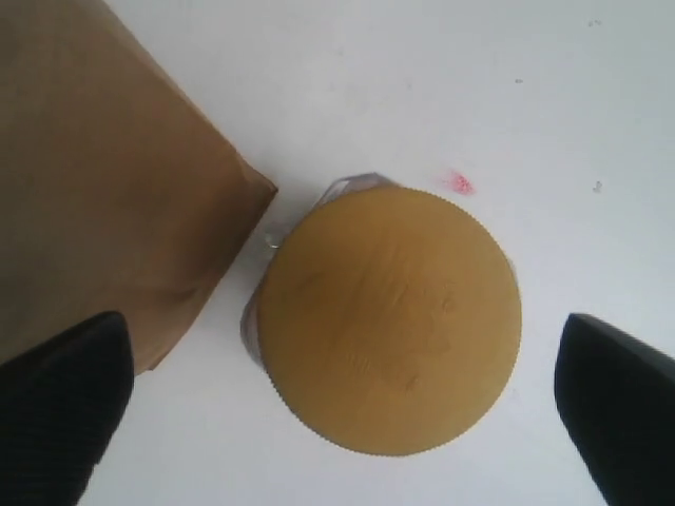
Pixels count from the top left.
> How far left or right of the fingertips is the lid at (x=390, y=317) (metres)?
right 0.018 metres
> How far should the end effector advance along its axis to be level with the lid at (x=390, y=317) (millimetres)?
about 60 millimetres
